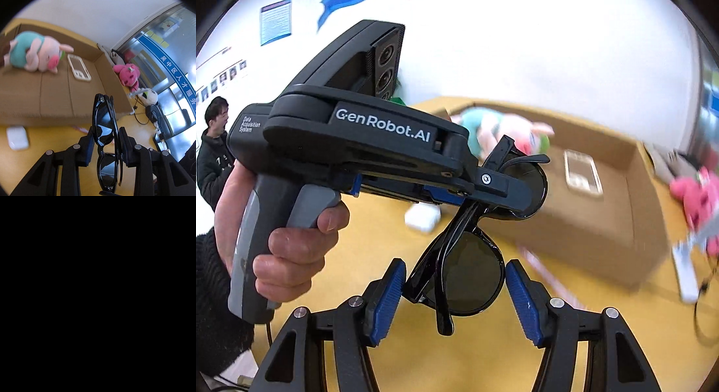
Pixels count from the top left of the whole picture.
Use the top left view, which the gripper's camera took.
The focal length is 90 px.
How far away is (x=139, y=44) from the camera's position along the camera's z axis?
87.0 centimetres

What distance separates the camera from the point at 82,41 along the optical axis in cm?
64.9

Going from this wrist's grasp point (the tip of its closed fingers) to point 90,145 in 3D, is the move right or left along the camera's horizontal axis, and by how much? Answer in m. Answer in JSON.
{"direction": "left", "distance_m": 0.020}

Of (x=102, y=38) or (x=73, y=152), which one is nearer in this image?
(x=73, y=152)

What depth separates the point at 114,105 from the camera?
1.174 ft

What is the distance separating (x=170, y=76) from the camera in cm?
61.9

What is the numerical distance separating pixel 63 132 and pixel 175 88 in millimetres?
839

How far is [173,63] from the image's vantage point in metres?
0.59

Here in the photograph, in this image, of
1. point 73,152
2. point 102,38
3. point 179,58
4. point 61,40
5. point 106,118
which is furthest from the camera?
point 102,38

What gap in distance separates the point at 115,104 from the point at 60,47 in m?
0.28

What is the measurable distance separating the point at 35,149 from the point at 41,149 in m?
0.01

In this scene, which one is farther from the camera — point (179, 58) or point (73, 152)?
point (179, 58)

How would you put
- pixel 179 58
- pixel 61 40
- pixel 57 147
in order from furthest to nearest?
pixel 179 58
pixel 61 40
pixel 57 147

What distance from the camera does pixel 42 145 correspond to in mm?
148

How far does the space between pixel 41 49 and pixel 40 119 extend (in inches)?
6.99

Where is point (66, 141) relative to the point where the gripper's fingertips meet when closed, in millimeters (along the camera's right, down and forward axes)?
(-84, 53, 60)

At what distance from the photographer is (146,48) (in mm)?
797

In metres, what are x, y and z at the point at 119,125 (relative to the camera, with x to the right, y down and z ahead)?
(0.083, 0.103, 0.340)

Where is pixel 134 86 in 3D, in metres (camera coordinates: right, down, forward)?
(0.257, -0.079, 0.618)

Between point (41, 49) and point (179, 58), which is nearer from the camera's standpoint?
point (41, 49)

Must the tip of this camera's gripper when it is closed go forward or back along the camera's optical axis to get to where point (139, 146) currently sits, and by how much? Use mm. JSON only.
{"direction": "back", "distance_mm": 59}

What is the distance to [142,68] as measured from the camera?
843mm

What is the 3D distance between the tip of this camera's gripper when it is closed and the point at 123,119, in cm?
27.0

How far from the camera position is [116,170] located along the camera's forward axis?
81 mm

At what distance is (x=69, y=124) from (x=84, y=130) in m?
0.05

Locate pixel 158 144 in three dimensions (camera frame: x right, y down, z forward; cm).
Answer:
(36.6, 28.1, 42.9)

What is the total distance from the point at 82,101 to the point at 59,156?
0.23m
